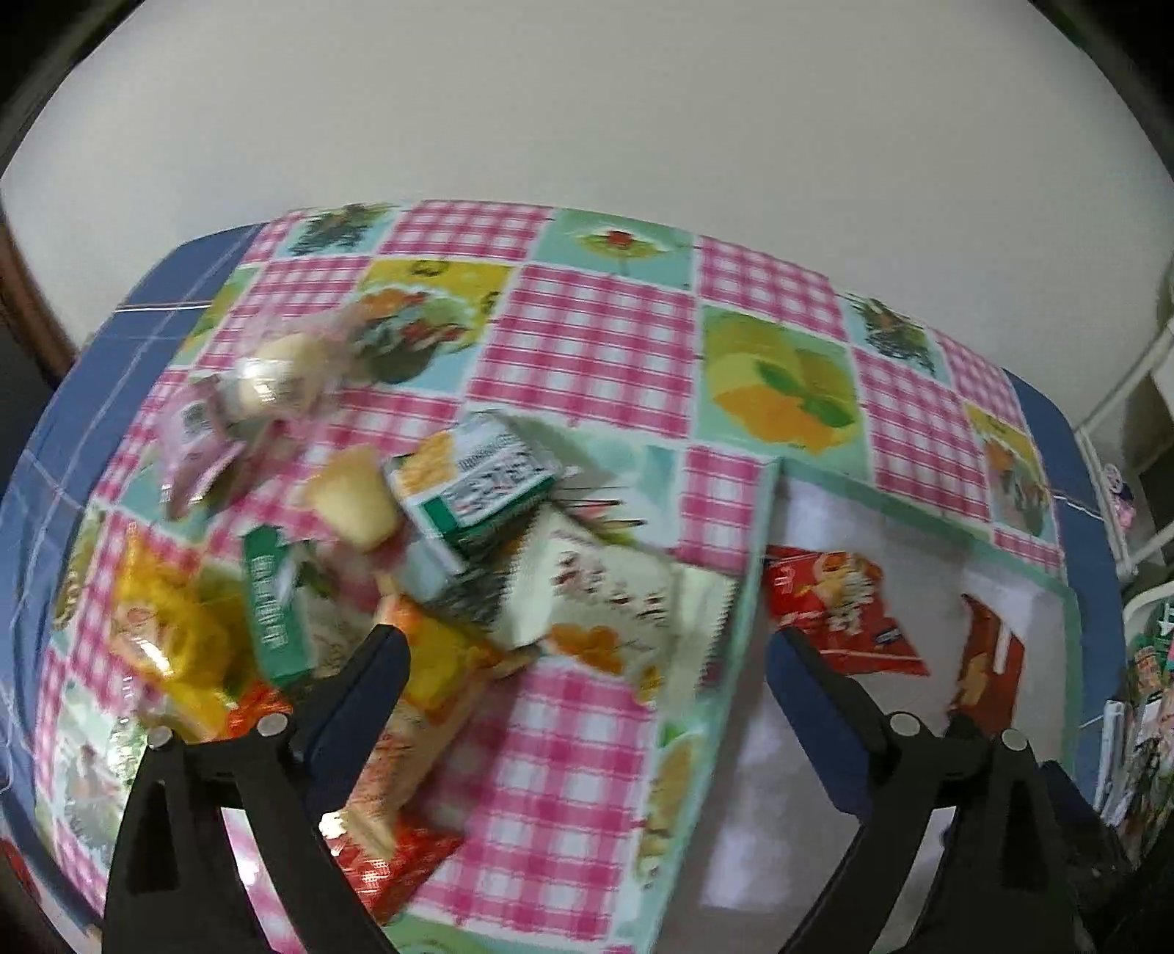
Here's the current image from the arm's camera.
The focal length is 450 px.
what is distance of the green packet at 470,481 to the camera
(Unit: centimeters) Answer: 18.8 centimeters
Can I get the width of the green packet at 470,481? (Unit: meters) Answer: 0.061 meters
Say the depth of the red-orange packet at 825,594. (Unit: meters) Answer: 0.156 meters
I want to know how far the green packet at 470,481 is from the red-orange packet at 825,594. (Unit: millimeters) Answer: 153 millimeters
